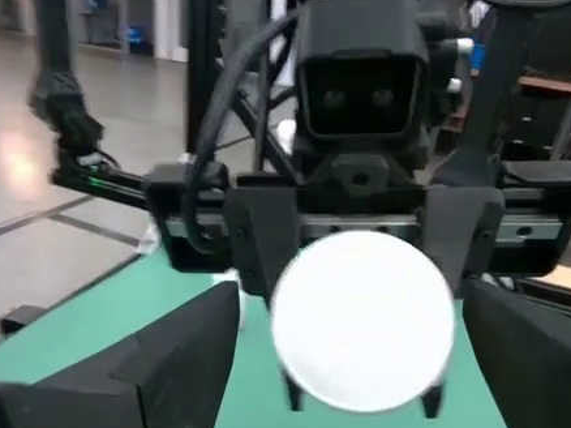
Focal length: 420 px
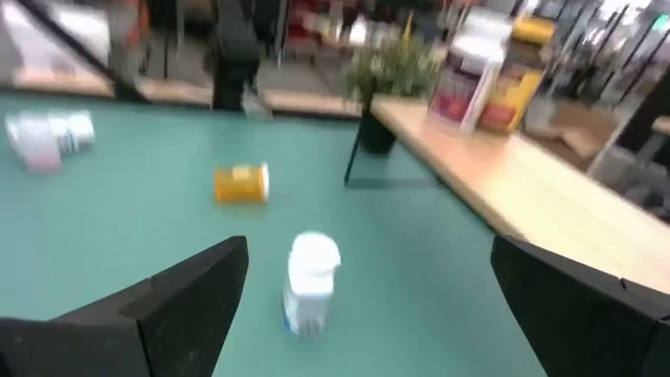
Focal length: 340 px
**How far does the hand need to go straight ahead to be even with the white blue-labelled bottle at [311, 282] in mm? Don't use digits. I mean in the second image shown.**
one hundred thirty-seven millimetres

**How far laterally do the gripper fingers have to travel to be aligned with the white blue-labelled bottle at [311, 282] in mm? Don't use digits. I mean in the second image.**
left: thirty-one millimetres

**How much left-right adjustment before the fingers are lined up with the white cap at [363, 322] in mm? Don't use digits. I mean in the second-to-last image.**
right: two millimetres

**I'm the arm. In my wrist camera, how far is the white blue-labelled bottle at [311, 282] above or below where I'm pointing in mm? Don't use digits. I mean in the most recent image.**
down: one hundred thirteen millimetres

